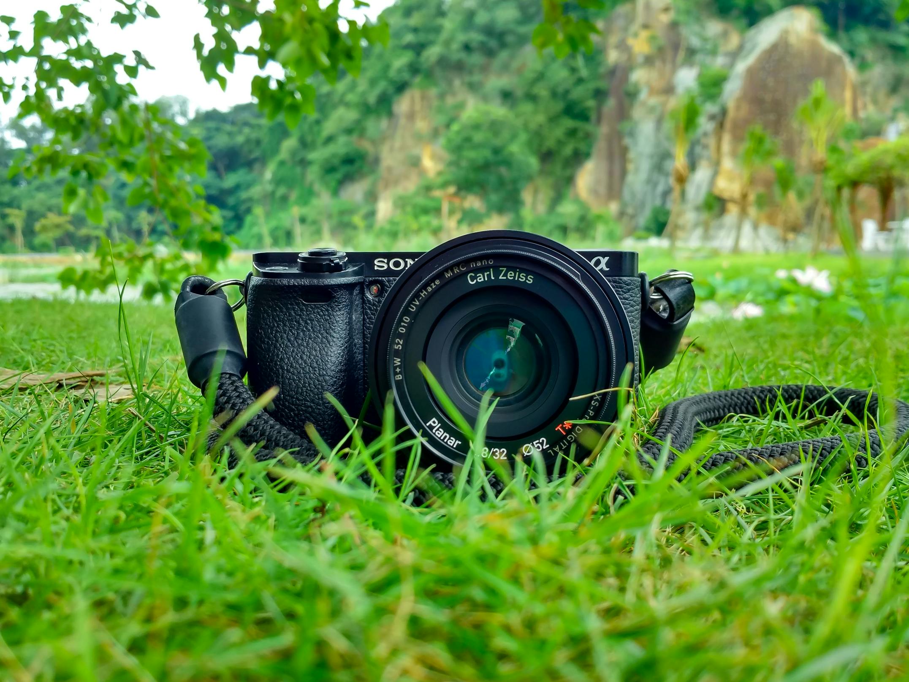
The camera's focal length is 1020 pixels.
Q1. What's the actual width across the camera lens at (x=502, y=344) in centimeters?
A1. approximately 6.9cm

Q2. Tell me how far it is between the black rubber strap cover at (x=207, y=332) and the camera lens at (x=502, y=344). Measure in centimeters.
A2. approximately 8.0cm

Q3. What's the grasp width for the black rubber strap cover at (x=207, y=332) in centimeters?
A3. approximately 1.6cm

